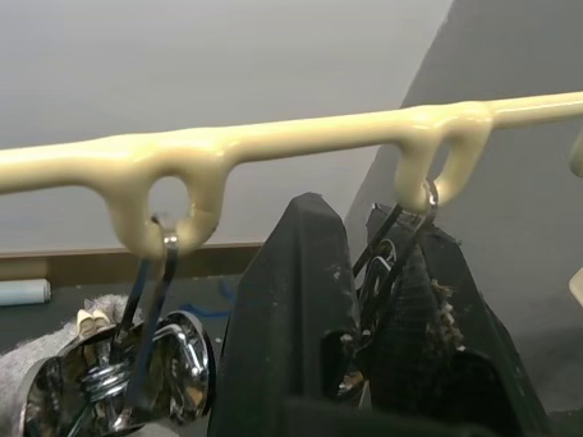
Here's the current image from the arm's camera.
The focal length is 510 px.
Question: If you measured straight from the metal clip near (x=395, y=256) to pixel (x=32, y=160) with a ruler, what would you get?
Answer: A string stretched from the metal clip near (x=395, y=256) to pixel (x=32, y=160) would measure 2.1 inches.

Question: Does pixel (x=32, y=160) lie beyond 6 inches of the camera?
Answer: No

Question: Let me know the depth of pixel (x=396, y=212).
Answer: The camera is separated from pixel (x=396, y=212) by 3.5 inches.

Question: At what distance from the camera does pixel (x=302, y=205) appear?
Answer: Looking through the camera, pixel (x=302, y=205) is about 3.3 inches away.

Question: Quick one: depth of the metal clip near (x=395, y=256)?
Answer: From the viewpoint of this photo, the metal clip near (x=395, y=256) is 3.2 inches away.

Question: If you measured from the camera, would pixel (x=258, y=410) or pixel (x=458, y=170) be closer?
Answer: Of pixel (x=258, y=410) and pixel (x=458, y=170), the one in front from the camera's view is pixel (x=258, y=410).

Question: From this vantage point, how far off is pixel (x=440, y=394)?
Answer: The distance from the camera to pixel (x=440, y=394) is 2.6 inches.

Question: Compute the depth of pixel (x=382, y=350) in camera coordinates.
Answer: The camera is separated from pixel (x=382, y=350) by 3.1 inches.

